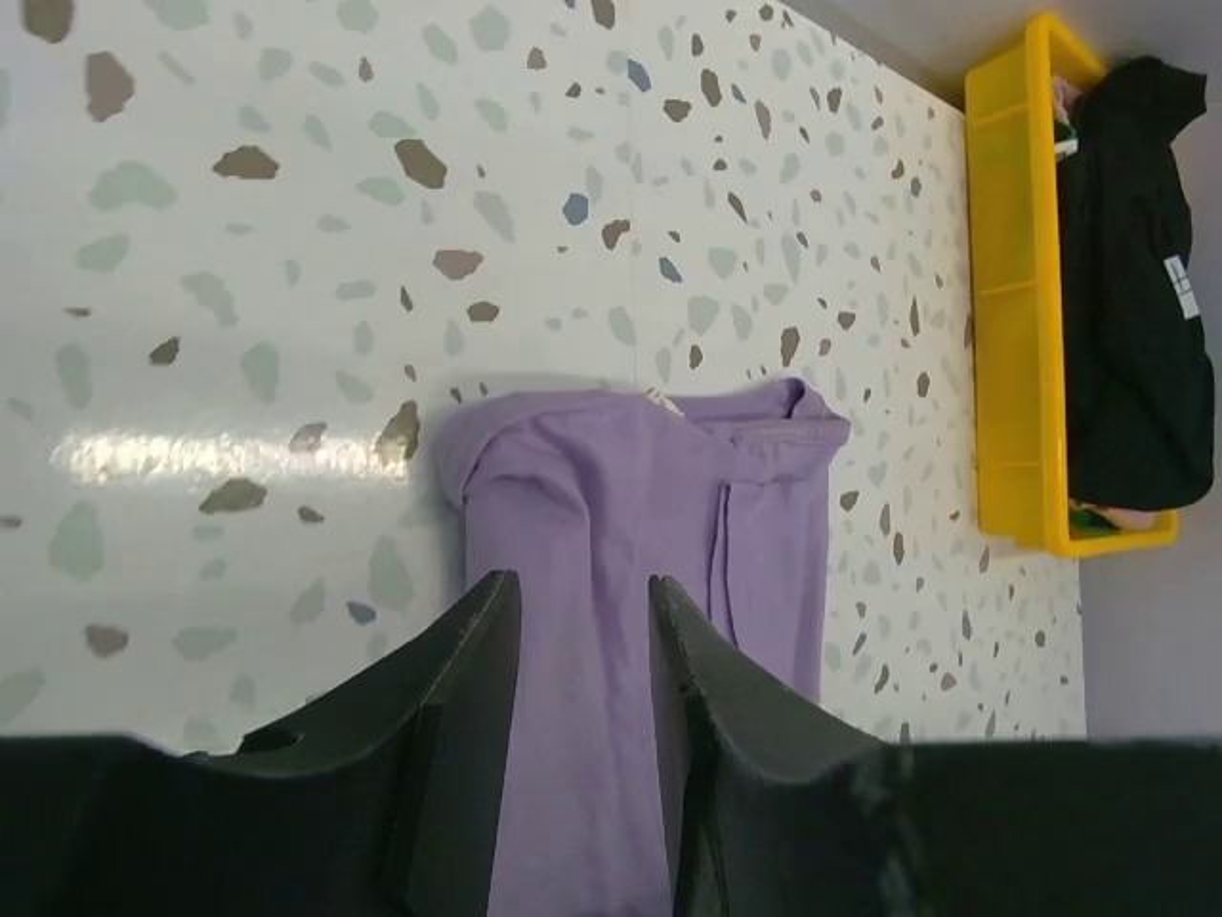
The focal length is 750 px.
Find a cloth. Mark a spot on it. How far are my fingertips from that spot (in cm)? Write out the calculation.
Where the fingertips would meet: at (582, 587), depth ≈ 14.8 cm
Cloth: at (1138, 371), depth ≈ 51.6 cm
Ahead = object depth − fingertip depth = 51.6 − 14.8 = 36.8 cm
Right of the fingertips ≈ 37.0 cm
Down from the fingertips ≈ -9.0 cm
Total distance = √(ahead² + right² + down²) = √(36.8² + 37.0² + (-9.0)²) = 53.0 cm
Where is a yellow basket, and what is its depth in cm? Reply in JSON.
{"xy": [1012, 161], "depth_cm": 51.4}
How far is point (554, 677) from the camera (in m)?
0.30
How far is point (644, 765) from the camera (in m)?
0.33
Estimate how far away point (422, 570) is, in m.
0.27
